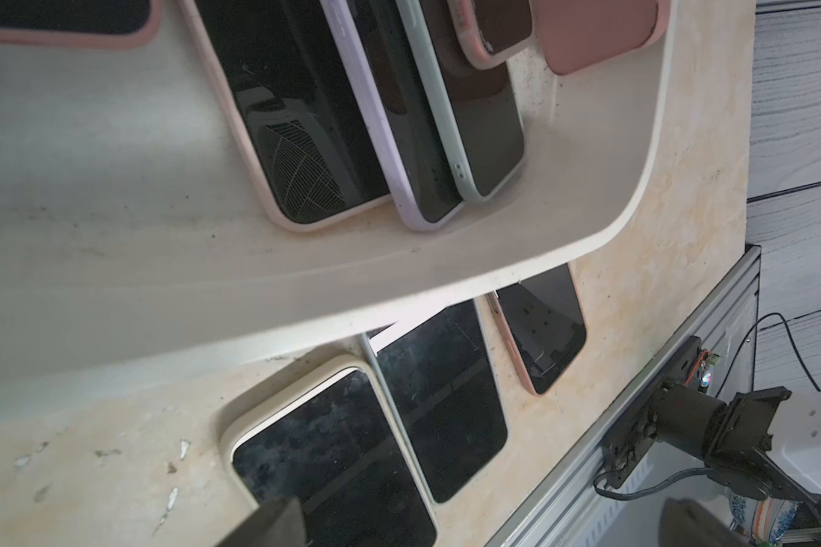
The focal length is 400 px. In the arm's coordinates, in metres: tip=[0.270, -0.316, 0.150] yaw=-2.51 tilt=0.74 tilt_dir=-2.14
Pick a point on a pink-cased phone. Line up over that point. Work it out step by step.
Pink-cased phone: at (23, 38)
Going straight down, the gripper lands at: (292, 347)
Offset right in the image ≈ -0.067 m
Offset up in the image ≈ 0.108 m
Image right, in the arm's axes = (cos(yaw), sin(yaw)) = (cos(-2.51), sin(-2.51)) = (-0.807, -0.590)
Image up, in the arm's axes = (-sin(yaw), cos(yaw)) = (0.590, -0.807)
Move = offset right × image right + offset up × image up = -0.067 × (-0.807, -0.590) + 0.108 × (0.590, -0.807) = (0.118, -0.048) m
Target = tip + move = (0.270, -0.316) + (0.118, -0.048) = (0.388, -0.364) m
Length of the move = √(0.118² + (-0.048)²) = 0.127 m
Lined up already (within 0.02 m)? 0.127 ≥ 0.02, so no
